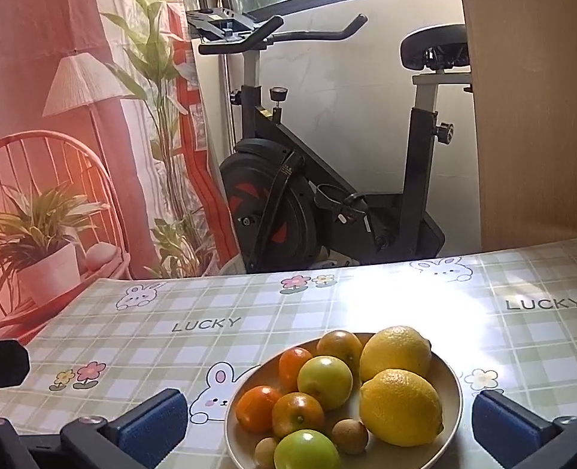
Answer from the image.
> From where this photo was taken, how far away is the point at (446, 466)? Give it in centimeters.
Somewhere near 27.7 centimeters.
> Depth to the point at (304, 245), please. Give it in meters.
Depth: 1.394 meters.
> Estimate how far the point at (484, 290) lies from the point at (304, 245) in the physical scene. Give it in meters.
Looks like 0.929 meters.
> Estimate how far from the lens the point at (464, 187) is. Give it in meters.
Approximately 1.285 meters.
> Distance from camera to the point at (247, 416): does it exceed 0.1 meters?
Yep
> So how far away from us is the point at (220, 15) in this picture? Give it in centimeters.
It's roughly 131.1 centimeters from the lens.
